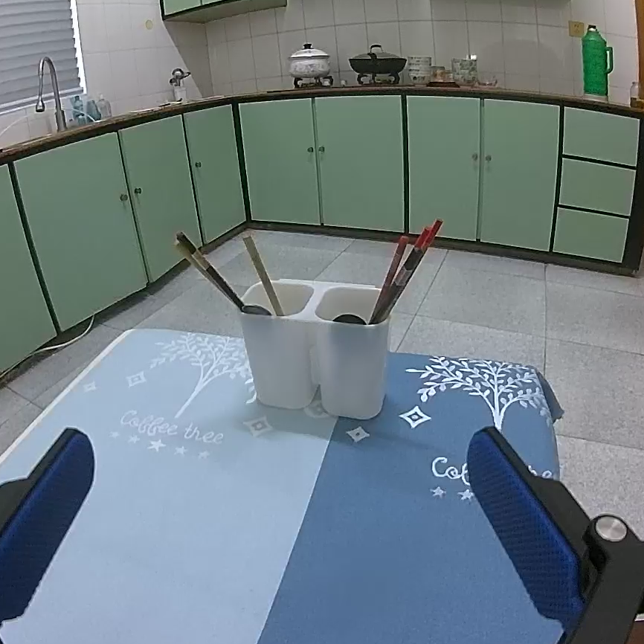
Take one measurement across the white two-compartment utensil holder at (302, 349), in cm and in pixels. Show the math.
True size ≈ 14.2 cm
Edge pixels: (244, 341), (386, 354)
Size in the image = sqrt((386 - 244)^2 + (354 - 341)^2) = 143 px
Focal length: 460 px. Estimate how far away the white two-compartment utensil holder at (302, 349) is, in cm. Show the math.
Distance = focal length * true size / size in the image = 460 * 14.2 / 143 = 45.7 cm
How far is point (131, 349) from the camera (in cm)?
62.8
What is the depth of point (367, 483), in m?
0.39
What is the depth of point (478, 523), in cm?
33.0
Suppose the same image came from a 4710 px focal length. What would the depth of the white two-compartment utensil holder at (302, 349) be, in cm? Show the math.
Distance = focal length * true size / size in the image = 4710 * 14.2 / 143 = 467.7 cm
